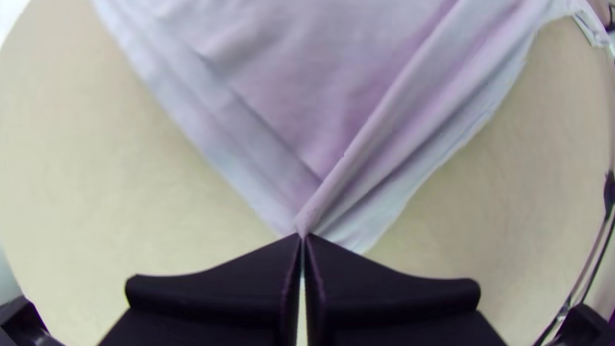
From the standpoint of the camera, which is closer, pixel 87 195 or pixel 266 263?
pixel 266 263

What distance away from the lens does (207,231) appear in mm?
134

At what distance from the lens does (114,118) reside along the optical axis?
0.437 feet

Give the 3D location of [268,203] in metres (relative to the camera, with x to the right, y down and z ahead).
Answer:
(-0.020, 0.016, 0.137)

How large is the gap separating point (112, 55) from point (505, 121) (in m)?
0.286

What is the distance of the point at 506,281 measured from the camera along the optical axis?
14.2cm

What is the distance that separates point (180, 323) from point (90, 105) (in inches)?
7.09

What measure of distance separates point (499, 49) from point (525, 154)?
8.0 cm

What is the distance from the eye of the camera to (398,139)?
5.32 inches

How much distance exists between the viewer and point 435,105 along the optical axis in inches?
5.30

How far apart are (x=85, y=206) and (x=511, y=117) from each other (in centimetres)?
31.2

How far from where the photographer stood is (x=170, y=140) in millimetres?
135

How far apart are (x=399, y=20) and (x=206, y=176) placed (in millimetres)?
150

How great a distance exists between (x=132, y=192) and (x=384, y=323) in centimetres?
15.6

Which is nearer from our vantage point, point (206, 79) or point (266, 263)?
point (266, 263)

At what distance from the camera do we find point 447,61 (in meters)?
0.134

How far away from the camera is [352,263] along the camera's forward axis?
66mm

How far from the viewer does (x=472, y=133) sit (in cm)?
14.1

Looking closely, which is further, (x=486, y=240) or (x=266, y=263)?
(x=486, y=240)

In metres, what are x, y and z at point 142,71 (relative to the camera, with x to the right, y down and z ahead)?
(-0.107, -0.066, 0.134)

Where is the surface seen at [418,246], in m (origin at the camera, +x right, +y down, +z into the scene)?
(0.065, 0.043, 0.138)
